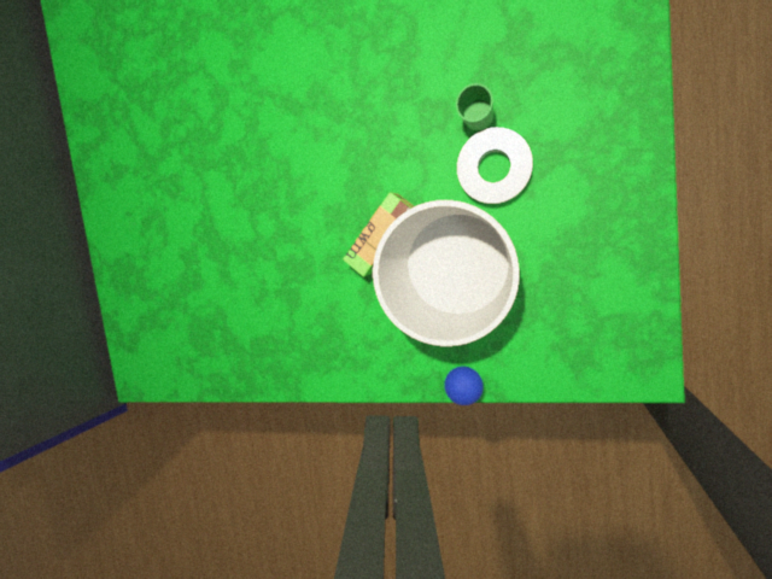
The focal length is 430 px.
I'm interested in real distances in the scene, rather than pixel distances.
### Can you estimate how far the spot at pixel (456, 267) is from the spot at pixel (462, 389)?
about 12 centimeters

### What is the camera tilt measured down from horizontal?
about 71 deg

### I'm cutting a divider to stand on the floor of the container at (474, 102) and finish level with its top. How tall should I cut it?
about 4 centimeters

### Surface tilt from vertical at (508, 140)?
about 90 deg

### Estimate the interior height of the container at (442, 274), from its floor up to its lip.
about 9 centimeters

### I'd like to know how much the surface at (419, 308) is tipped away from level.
about 85 deg

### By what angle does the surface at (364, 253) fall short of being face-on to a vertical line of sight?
about 0 deg

